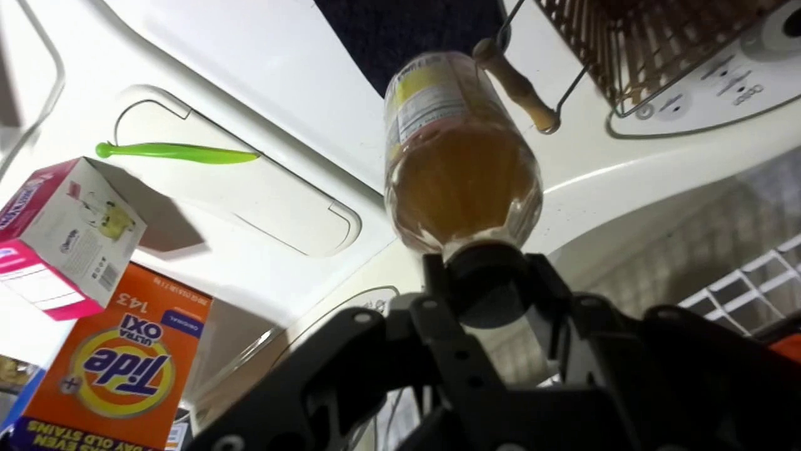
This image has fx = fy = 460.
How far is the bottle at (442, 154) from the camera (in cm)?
19.8
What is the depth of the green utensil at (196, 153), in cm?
53.9
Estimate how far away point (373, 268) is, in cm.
71.0
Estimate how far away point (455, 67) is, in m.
0.238
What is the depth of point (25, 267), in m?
0.470
